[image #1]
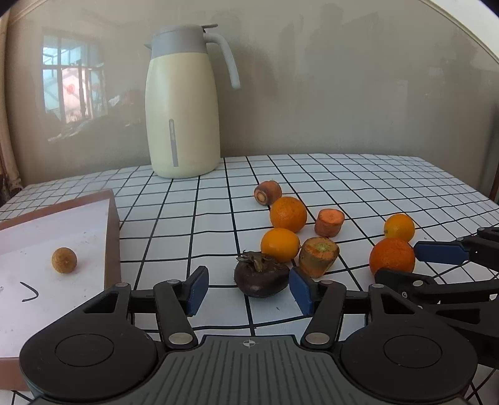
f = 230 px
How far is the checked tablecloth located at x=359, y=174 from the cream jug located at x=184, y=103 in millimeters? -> 333
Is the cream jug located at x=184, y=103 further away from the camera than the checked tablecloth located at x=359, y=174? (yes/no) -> no
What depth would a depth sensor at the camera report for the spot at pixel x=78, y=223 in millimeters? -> 232
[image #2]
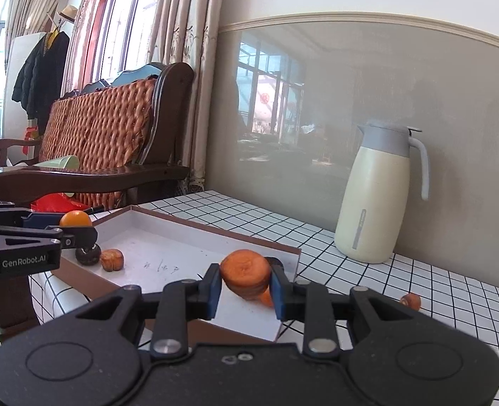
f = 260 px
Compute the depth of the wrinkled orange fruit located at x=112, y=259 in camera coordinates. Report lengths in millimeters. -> 340
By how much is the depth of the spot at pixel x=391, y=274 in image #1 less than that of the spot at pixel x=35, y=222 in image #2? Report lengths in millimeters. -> 31
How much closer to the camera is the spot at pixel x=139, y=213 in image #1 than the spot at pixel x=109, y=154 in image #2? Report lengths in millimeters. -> 531
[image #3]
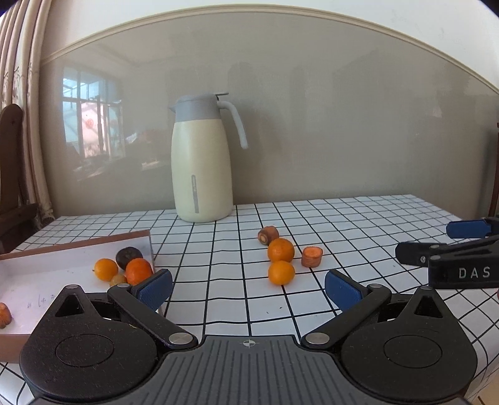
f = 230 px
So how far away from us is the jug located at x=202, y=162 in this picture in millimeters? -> 453
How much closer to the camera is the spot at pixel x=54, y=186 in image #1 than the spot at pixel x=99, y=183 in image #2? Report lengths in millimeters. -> 178
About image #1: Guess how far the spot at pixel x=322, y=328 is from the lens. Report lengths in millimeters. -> 66
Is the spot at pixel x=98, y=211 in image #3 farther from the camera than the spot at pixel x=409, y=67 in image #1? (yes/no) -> yes
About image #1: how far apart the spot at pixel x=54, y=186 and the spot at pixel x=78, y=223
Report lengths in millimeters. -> 305
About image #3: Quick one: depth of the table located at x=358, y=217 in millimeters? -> 483
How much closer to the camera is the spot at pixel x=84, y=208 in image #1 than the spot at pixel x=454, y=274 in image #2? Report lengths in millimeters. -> 207
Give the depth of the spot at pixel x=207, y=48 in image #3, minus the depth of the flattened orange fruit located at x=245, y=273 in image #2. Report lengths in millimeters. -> 362
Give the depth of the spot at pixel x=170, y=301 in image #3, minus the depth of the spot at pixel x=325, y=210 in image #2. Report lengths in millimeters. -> -397
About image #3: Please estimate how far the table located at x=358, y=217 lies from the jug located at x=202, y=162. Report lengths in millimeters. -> 359
